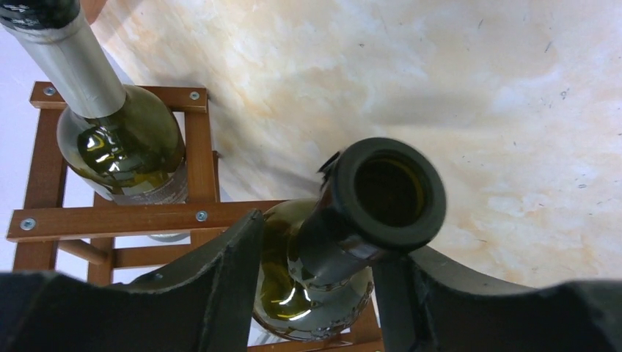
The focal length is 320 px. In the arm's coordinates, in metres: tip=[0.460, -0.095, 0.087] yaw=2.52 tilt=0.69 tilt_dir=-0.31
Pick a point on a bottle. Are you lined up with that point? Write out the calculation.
Bottle: pixel (337, 245)
Spot straight below the gripper: (316, 217)
Error right in the image ≈ 0.024 m
Error up in the image ≈ 0.058 m (measured parallel to the ground, though from here the point appears below the landing spot)
Image right, in the arm's axes = (cos(yaw), sin(yaw)) = (cos(2.52), sin(2.52)) = (-0.813, 0.582)
Image up, in the arm's axes = (-sin(yaw), cos(yaw)) = (-0.582, -0.813)
Move = error right * image right + error up * image up = 0.024 * (-0.813, 0.582) + 0.058 * (-0.582, -0.813) = (-0.053, -0.033) m
Goal = tip + move = (0.460, -0.095) + (-0.053, -0.033) = (0.407, -0.128) m
Length of the move = sqrt((-0.053)^2 + (-0.033)^2) = 0.062 m
Lined up (within 0.02 m)? 0.062 >= 0.02, so no
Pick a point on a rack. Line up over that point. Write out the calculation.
Rack: pixel (50, 227)
Spot straight below the gripper: (316, 217)
Error right in the image ≈ -0.141 m
Error up in the image ≈ -0.052 m
Image right, in the arm's axes = (cos(yaw), sin(yaw)) = (cos(2.52), sin(2.52)) = (-0.813, 0.582)
Image up, in the arm's axes = (-sin(yaw), cos(yaw)) = (-0.582, -0.813)
Move = error right * image right + error up * image up = -0.141 * (-0.813, 0.582) + (-0.052) * (-0.582, -0.813) = (0.145, -0.040) m
Goal = tip + move = (0.460, -0.095) + (0.145, -0.040) = (0.605, -0.135) m
Length of the move = sqrt(0.145^2 + (-0.040)^2) = 0.150 m
Lined up already (within 0.02 m)? 0.150 >= 0.02, so no
